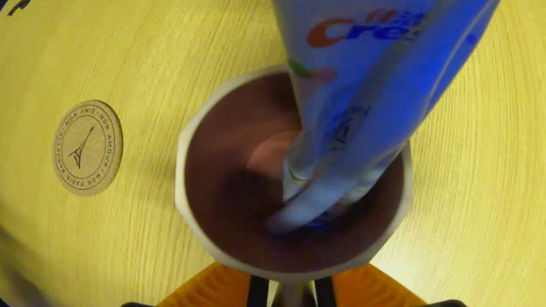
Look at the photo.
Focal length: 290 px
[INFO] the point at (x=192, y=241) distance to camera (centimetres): 19.7
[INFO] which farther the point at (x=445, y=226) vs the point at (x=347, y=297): point at (x=445, y=226)
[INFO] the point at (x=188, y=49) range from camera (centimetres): 21.4
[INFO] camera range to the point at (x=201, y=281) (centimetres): 10.2
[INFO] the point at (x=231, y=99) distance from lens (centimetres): 9.5
